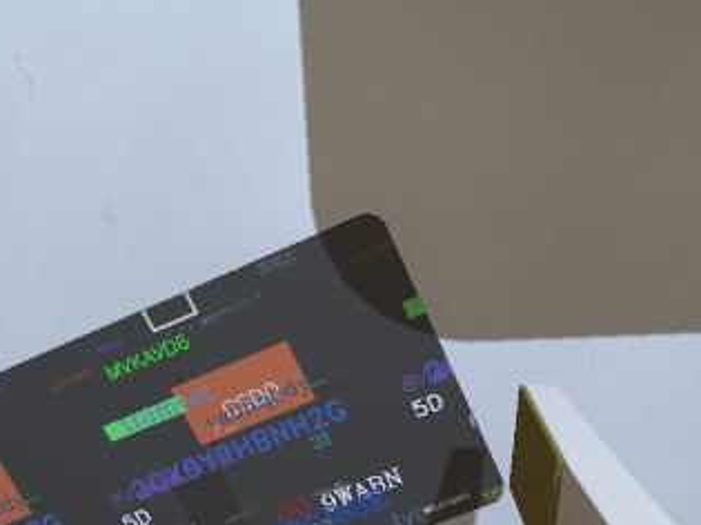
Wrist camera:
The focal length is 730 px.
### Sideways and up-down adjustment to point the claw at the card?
0.5 cm to the left / 1.4 cm down

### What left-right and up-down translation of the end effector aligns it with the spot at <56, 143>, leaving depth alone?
2.9 cm to the left / 3.5 cm up

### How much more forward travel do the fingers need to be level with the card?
~1.8 cm

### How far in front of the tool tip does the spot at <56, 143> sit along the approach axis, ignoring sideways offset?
~2.0 cm

